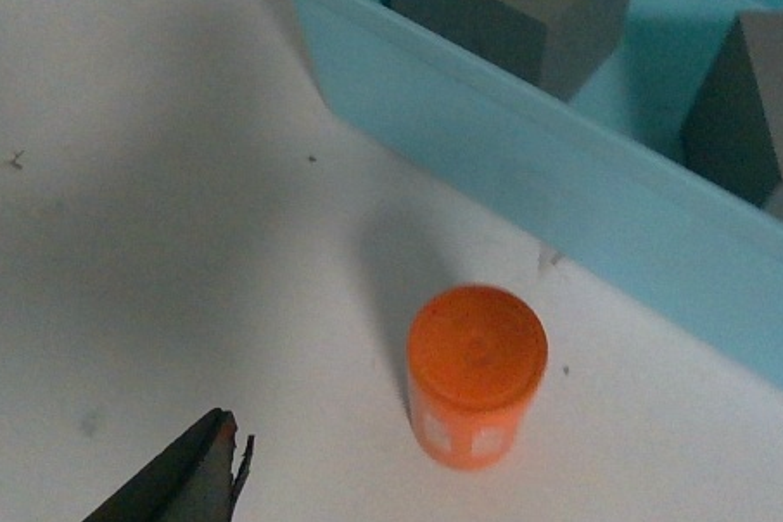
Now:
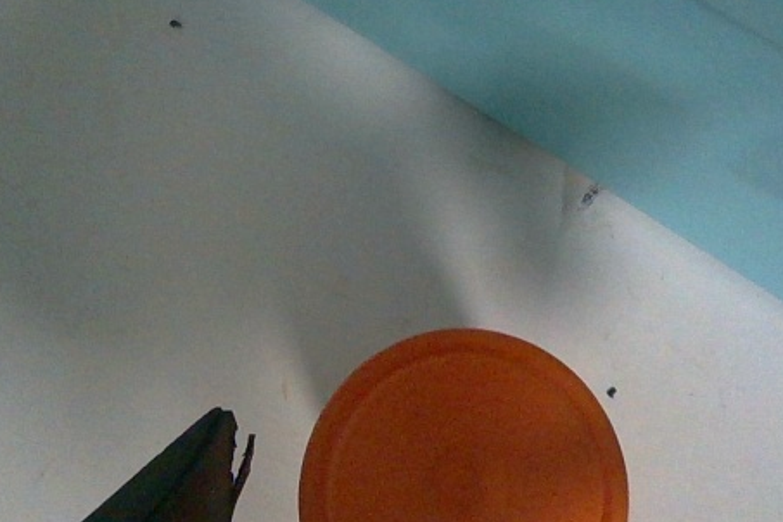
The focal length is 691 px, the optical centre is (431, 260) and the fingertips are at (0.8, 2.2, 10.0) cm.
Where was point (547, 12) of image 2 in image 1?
[523, 156]
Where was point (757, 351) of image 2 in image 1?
[661, 352]
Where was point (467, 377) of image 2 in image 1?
[482, 305]
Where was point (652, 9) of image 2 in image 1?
[570, 156]
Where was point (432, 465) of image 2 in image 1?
[465, 338]
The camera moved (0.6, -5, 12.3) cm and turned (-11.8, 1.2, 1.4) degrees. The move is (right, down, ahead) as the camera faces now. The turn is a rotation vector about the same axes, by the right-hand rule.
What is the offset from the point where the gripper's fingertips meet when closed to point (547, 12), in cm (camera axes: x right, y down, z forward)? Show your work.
Match in image 1: (523, 156)
Lens distortion: small
Corrected for the turn = (523, 156) rotated by (11.8, -1.2, -1.4) degrees = (508, 2)
Parallax in x = 508 - 547 = -39 px
Pixels from centre = 508 - 431 = 77 px
Depth = (focal length · move right - pixels from centre · move ahead) / parallax = (691 · 0.6 - 77 · 12.3) / (-39) = (414.6 - 947.1) / (-39) = -532.5 / (-39) = 13.7 cm
Right of the camera = (x - centre x) · depth / focal length = (547 - 431) · 13.7 / 691 = 2.3 cm
Down from the camera = (y - centre y) · depth / focal length = (12 - 260) · 13.7 / 691 = -4.9 cm
Offset = (right, down, depth) - fingertips = (2.3, -4.9, 13.7) - (0.8, 2.2, 10.0) = (1.5, -7.1, 3.7) cm
Is that point where the fingertips would close? no
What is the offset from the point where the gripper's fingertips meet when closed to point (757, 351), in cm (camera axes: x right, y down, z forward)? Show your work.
Match in image 1: (661, 352)
Lens distortion: small
Corrected for the turn = (661, 352) rotated by (11.8, -1.2, -1.4) degrees = (644, 204)
Parallax in y = 204 - 351 = -147 px
Pixels from centre = 204 - 260 = -56 px
Depth = (focal length · move down - pixels from centre · move ahead) / parallax = (691 · (-5) - (-56) · 12.3) / (-147) = (-3455 - (-688.8)) / (-147) = -2766.2 / (-147) = 18.8 cm
Right of the camera = (x - centre x) · depth / focal length = (757 - 431) · 18.8 / 691 = 8.9 cm
Down from the camera = (y - centre y) · depth / focal length = (351 - 260) · 18.8 / 691 = 2.5 cm
Offset = (right, down, depth) - fingertips = (8.9, 2.5, 18.8) - (0.8, 2.2, 10.0) = (8.1, 0.3, 8.8) cm
Is that point where the fingertips would close? no
